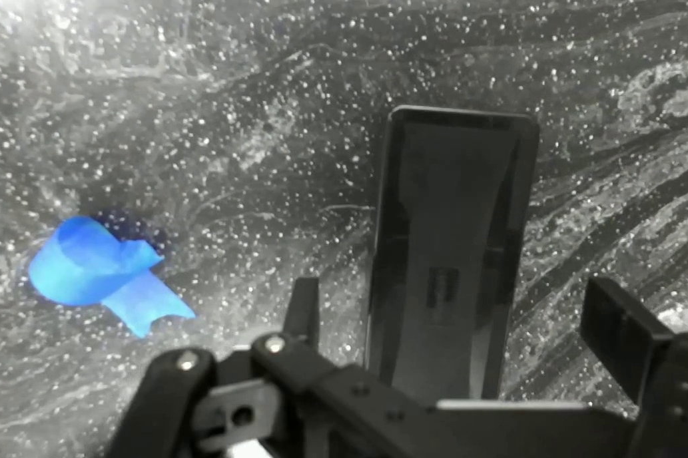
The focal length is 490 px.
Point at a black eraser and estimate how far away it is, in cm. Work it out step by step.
Location: (454, 226)
Edge pixels: (375, 245), (518, 264)
Size in the image = √((518 - 375)² + (264 - 245)²) = 144 px
Actual size ≈ 5.5 cm
Depth = focal length · actual size / size in the image = 490 · 5.5 / 144 = 18.7 cm
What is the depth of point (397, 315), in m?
0.192
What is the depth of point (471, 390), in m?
0.199
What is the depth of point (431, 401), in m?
0.200
